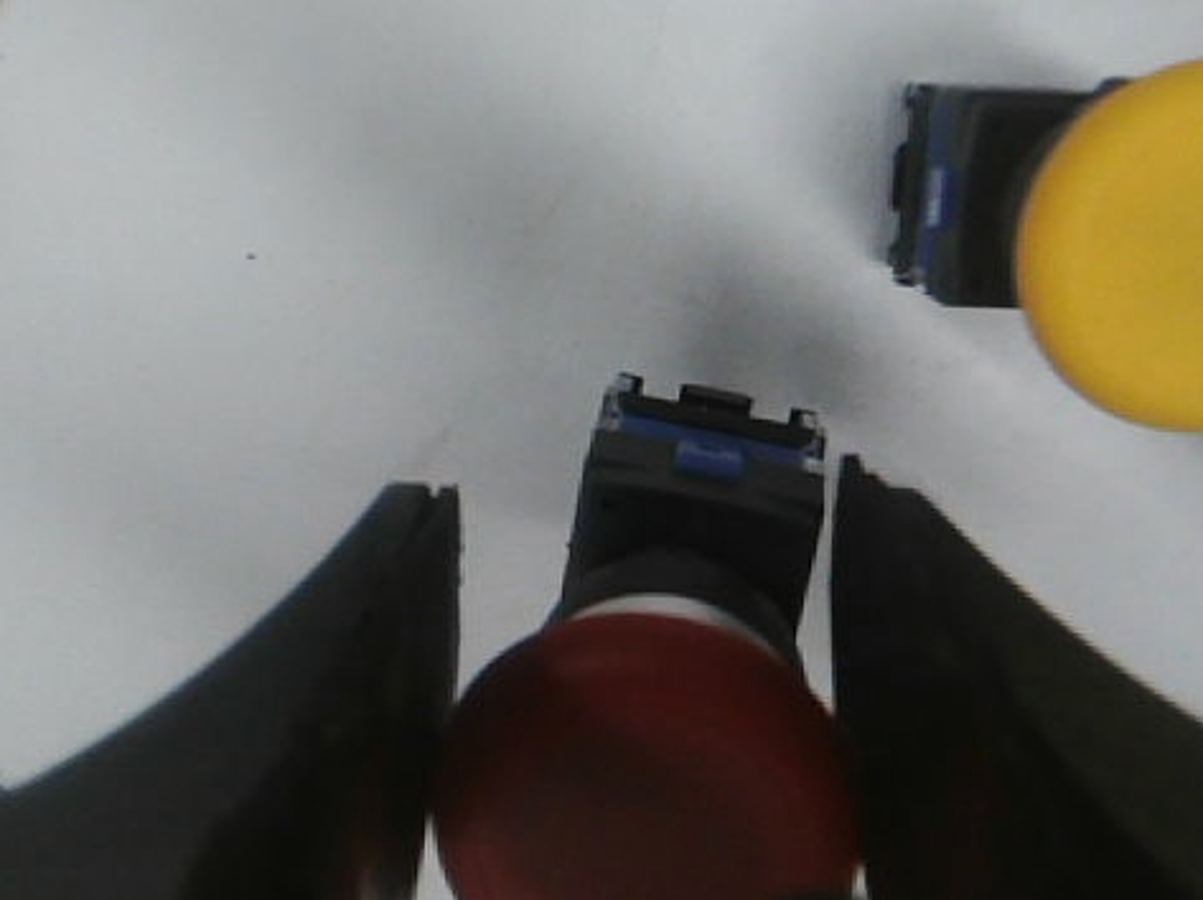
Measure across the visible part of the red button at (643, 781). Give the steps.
True size ≈ 3.5 cm
Opposite edges: (441, 781), (848, 781)
Size in pixels = 848 - 441 = 407 px
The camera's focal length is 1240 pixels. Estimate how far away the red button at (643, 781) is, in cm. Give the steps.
Depth = focal length * true size / size in pixels = 1240 * 3.5 / 407 = 10.7 cm
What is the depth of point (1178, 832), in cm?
6.6
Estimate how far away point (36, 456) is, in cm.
20.4
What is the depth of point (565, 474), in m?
0.207
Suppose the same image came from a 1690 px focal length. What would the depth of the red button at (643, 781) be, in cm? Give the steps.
Depth = focal length * true size / size in pixels = 1690 * 3.5 / 407 = 14.5 cm
